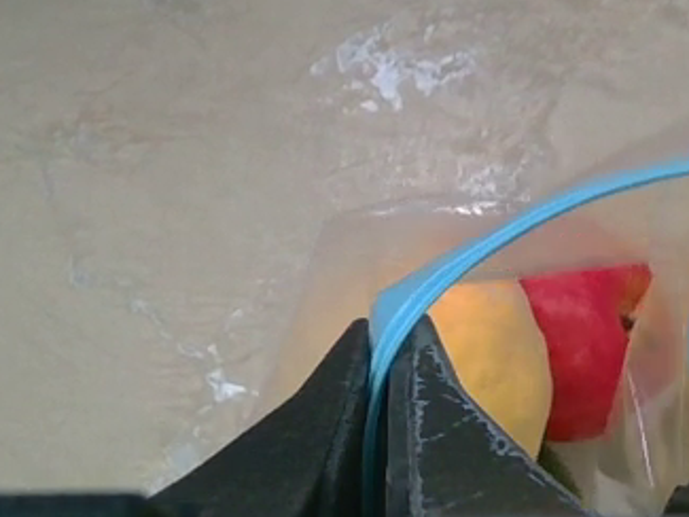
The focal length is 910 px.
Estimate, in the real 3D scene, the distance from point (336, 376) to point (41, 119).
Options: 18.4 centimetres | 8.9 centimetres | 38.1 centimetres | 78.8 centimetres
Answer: 38.1 centimetres
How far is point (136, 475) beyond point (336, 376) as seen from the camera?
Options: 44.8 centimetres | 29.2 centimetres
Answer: 29.2 centimetres
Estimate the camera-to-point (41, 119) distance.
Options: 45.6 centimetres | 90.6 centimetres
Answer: 45.6 centimetres
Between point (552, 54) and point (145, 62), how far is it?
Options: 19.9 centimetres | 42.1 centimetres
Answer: 19.9 centimetres
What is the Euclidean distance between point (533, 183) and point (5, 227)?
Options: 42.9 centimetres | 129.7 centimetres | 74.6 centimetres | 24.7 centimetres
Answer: 24.7 centimetres
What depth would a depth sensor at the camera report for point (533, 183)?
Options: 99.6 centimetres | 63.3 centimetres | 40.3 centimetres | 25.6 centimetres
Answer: 40.3 centimetres
